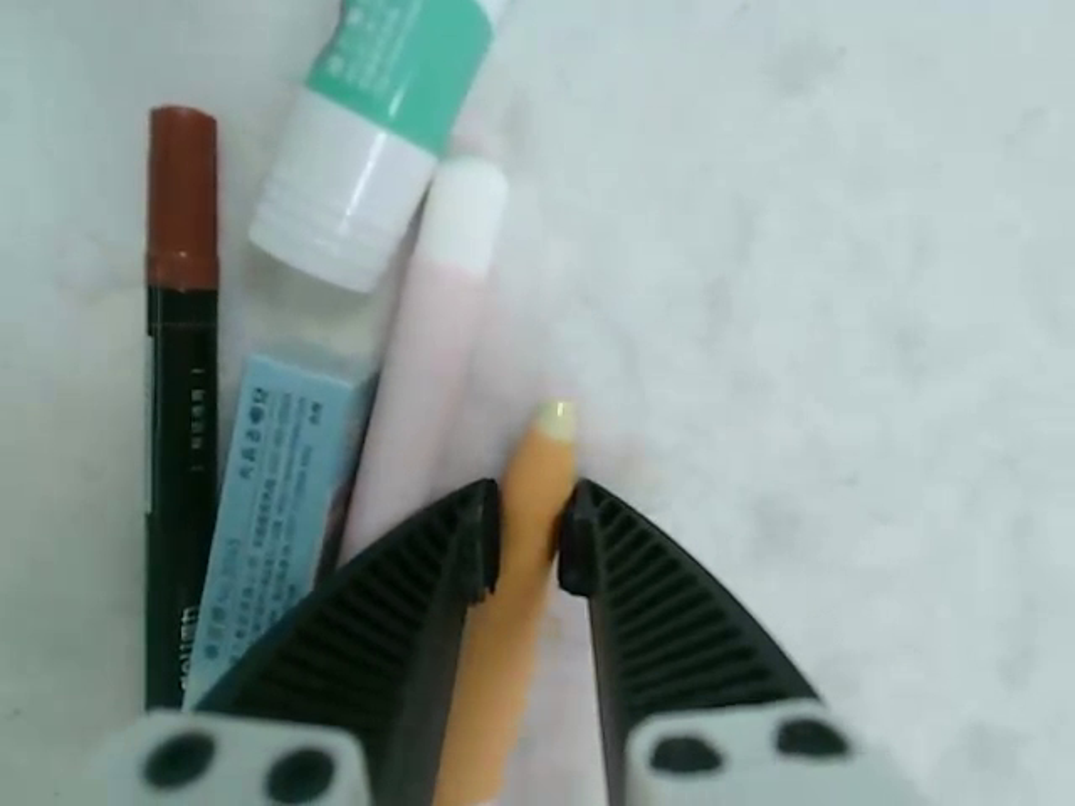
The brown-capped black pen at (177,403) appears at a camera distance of 5 inches.
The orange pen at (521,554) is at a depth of 5 inches.
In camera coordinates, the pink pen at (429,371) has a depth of 5 inches.
